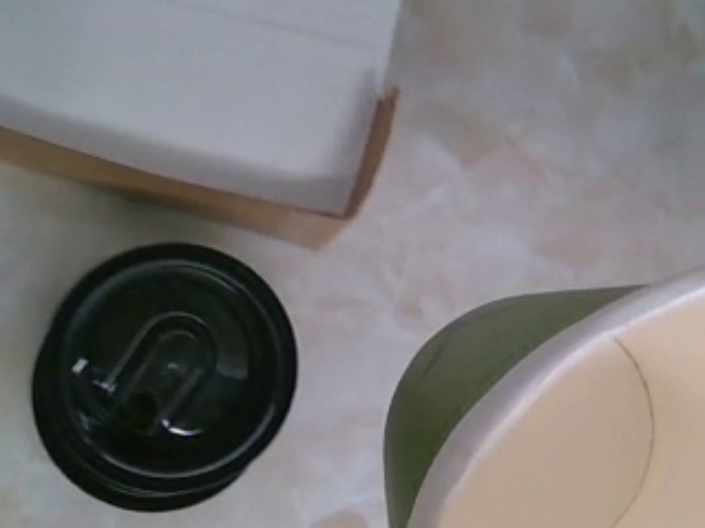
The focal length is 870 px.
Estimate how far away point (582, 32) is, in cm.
44.2
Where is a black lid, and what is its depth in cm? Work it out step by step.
Position in the image: (166, 361)
Edge pixels: (68, 476), (255, 275)
Size in the image = sqrt((255 - 68)^2 + (476 - 275)^2) = 275 px
True size: about 9.7 cm
Distance from the camera = focal length * true size / size in the image = 870 * 9.7 / 275 = 30.7 cm
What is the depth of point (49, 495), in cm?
34.3
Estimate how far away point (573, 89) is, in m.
0.436
